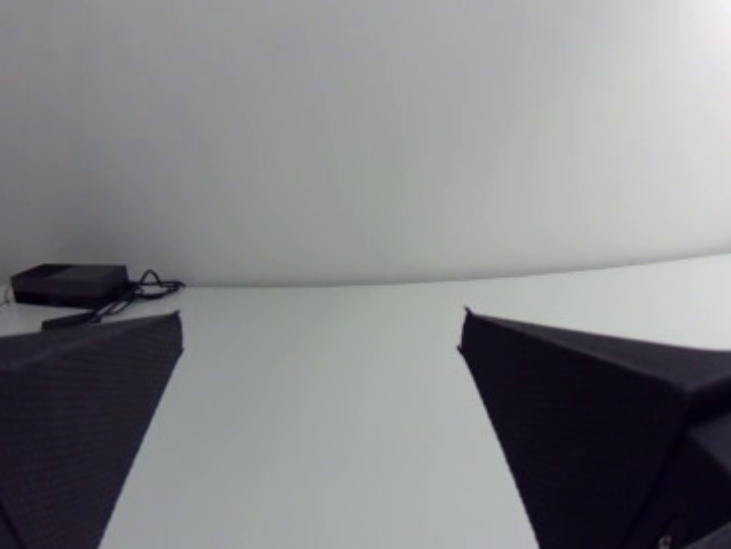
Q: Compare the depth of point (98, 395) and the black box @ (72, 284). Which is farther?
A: black box @ (72, 284)
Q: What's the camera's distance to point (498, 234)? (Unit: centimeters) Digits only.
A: 77.3
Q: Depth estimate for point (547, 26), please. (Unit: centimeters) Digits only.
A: 65.1
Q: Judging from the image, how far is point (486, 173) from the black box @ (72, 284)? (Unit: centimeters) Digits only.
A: 76.1
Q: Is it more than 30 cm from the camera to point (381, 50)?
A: yes
